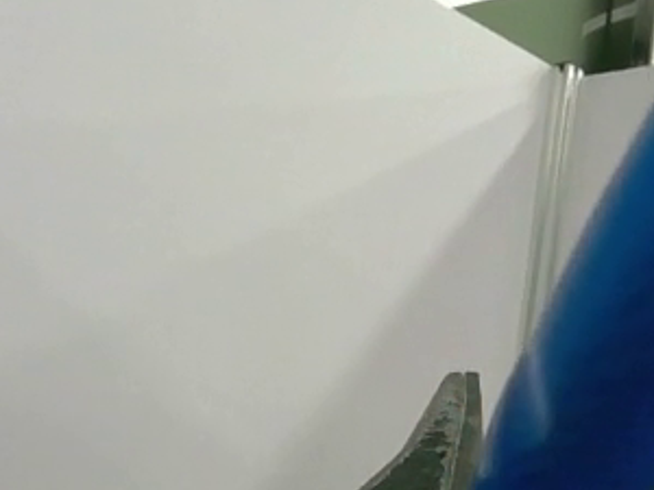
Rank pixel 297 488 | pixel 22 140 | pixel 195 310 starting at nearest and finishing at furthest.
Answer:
1. pixel 22 140
2. pixel 195 310
3. pixel 297 488

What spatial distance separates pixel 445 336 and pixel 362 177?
21.5 centimetres

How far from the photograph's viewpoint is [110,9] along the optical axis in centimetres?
85.9

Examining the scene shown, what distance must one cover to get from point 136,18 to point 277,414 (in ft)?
1.261

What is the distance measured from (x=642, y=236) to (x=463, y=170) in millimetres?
1064

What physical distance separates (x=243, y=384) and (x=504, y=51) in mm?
539

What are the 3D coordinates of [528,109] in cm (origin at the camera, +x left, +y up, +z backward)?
(-25.9, 17.5, -119.6)

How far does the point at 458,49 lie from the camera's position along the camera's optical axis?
1.121 m

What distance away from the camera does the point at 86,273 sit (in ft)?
2.745

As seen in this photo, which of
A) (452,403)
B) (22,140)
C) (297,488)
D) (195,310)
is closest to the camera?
(452,403)

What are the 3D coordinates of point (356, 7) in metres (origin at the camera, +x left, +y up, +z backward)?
(-0.035, 0.251, -1.022)

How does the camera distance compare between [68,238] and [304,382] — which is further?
[304,382]

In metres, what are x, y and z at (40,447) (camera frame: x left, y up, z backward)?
(0.220, -0.161, -0.808)

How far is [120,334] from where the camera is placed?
2.793ft

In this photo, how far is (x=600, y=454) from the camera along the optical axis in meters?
0.077

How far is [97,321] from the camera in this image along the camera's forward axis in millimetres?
840

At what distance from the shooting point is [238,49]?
93.2 centimetres

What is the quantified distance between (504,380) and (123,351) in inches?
19.45

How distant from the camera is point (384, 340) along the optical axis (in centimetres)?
103.3

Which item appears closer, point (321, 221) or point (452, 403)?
point (452, 403)

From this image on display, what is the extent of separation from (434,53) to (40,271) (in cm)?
50.8

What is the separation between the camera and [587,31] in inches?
73.71

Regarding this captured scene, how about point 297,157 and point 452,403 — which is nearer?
point 452,403
